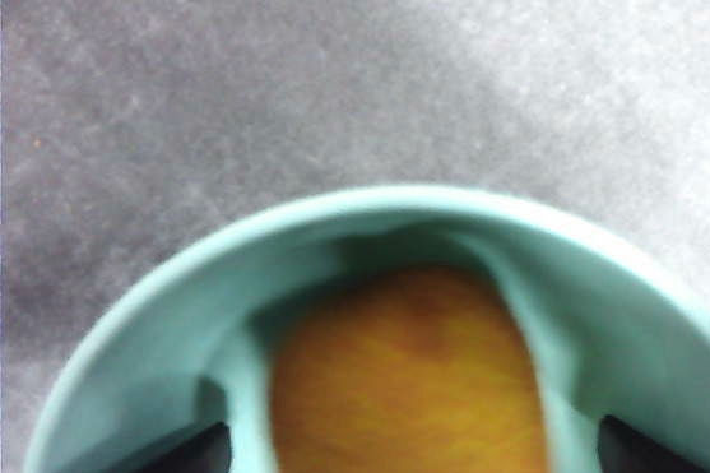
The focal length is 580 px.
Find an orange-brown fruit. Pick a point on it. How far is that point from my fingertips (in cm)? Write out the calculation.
Where the fingertips would meet: pixel (422, 435), depth ≈ 12.3 cm
Orange-brown fruit: pixel (409, 426), depth ≈ 9.9 cm
Forward = object depth − fingertip depth = 9.9 − 12.3 = -2.4 cm
Right of the fingertips ≈ -0.2 cm
Down from the fingertips ≈ -0.7 cm
Total distance = √(forward² + right² + down²) = √((-2.4)² + (-0.2)² + (-0.7)²) = 2.5 cm
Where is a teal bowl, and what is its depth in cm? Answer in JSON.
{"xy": [625, 346], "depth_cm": 10.5}
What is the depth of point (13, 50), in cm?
12.4
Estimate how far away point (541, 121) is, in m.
0.14
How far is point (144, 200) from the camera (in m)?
0.13
